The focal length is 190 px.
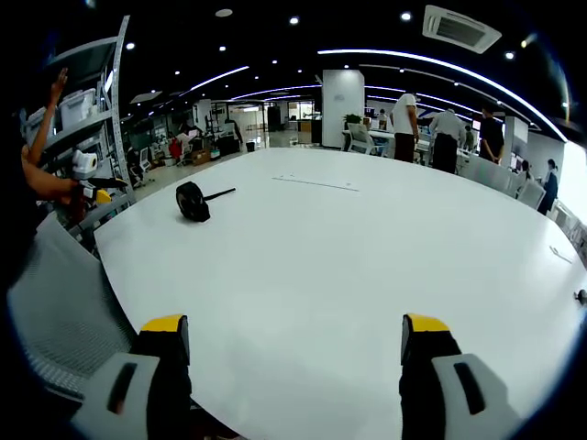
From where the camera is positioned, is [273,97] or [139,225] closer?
[139,225]

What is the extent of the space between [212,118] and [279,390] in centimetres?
657.9

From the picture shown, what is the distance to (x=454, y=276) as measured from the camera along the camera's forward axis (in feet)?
0.780

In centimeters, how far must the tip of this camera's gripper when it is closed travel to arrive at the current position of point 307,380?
9.1

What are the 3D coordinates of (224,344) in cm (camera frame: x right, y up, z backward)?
(-8.1, -13.3, -17.8)

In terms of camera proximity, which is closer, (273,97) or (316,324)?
(316,324)

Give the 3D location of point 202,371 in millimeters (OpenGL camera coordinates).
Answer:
(-100, -154, -144)

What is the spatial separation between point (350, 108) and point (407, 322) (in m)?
6.048

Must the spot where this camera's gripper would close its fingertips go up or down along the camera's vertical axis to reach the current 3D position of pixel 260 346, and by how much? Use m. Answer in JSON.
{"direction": "down", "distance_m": 0.069}

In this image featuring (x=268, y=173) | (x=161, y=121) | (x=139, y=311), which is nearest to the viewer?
(x=139, y=311)

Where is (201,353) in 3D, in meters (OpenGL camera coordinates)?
(-0.107, -0.142, -0.164)

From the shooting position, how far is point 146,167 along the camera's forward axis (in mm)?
3032

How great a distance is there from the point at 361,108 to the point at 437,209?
5.683m

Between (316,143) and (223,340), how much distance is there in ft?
19.864

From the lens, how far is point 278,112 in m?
5.404

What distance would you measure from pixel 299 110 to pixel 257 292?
21.406 ft

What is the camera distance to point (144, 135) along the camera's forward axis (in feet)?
13.783

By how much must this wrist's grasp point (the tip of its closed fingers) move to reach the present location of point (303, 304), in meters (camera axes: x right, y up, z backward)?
(0.004, -0.036, -0.103)

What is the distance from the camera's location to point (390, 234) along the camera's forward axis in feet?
1.145

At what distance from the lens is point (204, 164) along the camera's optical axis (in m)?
4.096

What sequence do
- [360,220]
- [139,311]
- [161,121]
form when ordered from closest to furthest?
[139,311], [360,220], [161,121]

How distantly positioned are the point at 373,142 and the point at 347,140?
1.957 ft

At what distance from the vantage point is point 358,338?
182 mm

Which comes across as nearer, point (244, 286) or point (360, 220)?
point (244, 286)

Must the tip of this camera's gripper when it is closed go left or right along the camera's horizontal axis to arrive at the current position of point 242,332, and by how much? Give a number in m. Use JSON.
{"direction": "left", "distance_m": 0.066}

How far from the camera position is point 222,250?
32.6cm

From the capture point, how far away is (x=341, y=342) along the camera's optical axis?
181mm
